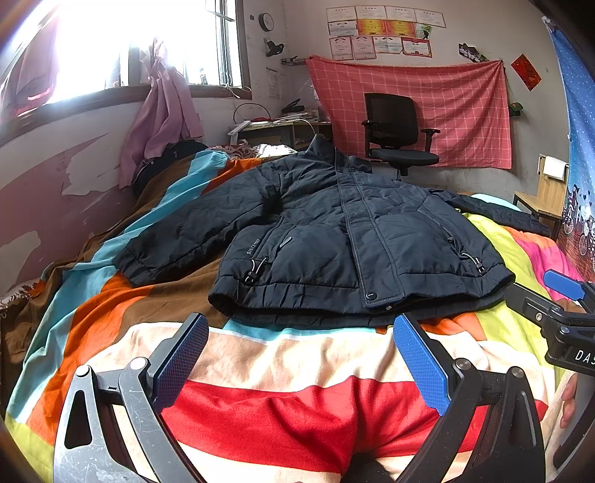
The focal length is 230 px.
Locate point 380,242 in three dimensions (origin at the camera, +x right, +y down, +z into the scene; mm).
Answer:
(142, -16, 373)

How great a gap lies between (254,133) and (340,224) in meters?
0.862

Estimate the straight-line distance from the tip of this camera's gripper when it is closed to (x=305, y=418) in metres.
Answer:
0.108

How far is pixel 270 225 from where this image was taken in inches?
19.40

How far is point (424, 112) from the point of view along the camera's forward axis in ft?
4.863

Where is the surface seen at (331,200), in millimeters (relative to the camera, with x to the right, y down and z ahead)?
(89, -135, 589)

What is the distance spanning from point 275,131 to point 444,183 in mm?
1643

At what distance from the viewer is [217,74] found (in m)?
1.008

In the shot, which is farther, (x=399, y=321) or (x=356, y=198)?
(x=356, y=198)

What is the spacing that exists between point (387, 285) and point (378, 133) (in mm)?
1716

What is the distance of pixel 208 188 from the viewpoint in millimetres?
609

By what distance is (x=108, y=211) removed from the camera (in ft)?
1.867

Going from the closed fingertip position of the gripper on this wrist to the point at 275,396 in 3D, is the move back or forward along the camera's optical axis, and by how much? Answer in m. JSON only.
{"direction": "forward", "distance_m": 0.044}

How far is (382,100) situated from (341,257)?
1.788 metres

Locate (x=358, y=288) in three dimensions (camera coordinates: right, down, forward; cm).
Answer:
(8.3, 5.2, 30.5)

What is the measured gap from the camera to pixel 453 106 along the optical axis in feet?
4.420

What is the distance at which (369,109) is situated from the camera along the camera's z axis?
1.500m

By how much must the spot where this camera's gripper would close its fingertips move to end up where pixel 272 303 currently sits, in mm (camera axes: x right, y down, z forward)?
(-33, 33, 155)

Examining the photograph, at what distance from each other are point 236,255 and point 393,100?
1.888 metres

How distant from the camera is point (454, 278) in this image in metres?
0.278

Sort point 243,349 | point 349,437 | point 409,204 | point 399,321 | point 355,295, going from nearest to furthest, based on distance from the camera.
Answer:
point 399,321
point 349,437
point 243,349
point 355,295
point 409,204

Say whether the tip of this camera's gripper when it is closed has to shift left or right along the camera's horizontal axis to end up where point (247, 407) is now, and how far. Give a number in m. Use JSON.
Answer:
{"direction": "left", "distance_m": 0.043}

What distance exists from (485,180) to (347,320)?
2264 millimetres

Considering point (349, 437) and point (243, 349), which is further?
point (243, 349)

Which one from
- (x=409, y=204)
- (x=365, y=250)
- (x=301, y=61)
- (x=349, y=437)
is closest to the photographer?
(x=349, y=437)

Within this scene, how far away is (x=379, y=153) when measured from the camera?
4.679 feet

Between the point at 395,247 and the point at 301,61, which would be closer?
the point at 395,247
